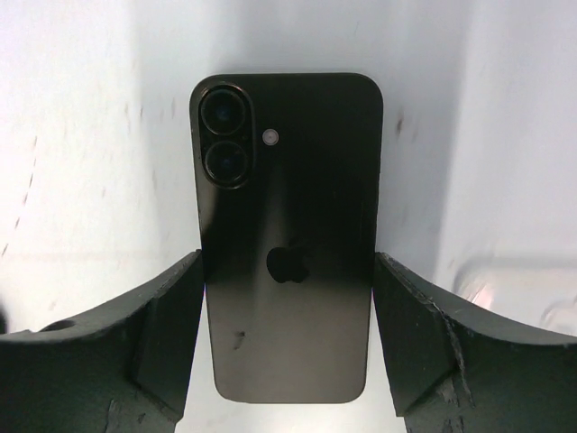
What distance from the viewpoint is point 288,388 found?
16.5 cm

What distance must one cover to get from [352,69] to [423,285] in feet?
0.269

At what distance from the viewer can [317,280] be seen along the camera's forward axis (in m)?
0.145

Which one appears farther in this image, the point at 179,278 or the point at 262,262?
the point at 262,262

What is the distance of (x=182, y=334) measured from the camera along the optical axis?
4.51 inches

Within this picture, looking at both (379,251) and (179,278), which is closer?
(179,278)

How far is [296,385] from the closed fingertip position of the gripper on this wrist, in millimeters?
63

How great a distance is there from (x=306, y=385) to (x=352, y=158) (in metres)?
0.107

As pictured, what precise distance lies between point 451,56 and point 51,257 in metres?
0.204

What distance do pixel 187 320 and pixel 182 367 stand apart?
0.015m

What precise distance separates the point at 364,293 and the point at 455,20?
107 millimetres

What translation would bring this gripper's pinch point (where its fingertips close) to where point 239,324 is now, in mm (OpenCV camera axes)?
(-22, 29, 5)

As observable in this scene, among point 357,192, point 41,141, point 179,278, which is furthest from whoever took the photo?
point 41,141

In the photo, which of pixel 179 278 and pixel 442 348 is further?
pixel 179 278

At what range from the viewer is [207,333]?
17.4cm

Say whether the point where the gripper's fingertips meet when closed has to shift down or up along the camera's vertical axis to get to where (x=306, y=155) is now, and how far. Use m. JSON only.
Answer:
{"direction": "up", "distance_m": 0.040}

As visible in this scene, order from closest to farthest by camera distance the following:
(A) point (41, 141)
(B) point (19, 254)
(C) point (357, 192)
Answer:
(C) point (357, 192) < (A) point (41, 141) < (B) point (19, 254)

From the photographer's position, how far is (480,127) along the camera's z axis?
0.130 meters

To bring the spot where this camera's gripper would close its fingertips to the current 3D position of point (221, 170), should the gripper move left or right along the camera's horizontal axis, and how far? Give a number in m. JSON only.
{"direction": "left", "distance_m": 0.025}

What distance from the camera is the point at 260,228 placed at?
0.139m

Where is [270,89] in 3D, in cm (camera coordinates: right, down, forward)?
(-0.8, -4.5, 12.3)

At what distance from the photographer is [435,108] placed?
131mm

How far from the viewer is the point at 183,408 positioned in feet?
0.382

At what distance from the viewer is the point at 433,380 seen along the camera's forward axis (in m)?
0.085

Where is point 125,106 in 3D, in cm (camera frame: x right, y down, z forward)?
(-7.1, -4.8, 14.9)

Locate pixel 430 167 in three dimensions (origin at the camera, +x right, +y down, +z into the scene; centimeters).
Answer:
(5.4, -2.0, 13.7)

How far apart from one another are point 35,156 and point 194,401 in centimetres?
14.9
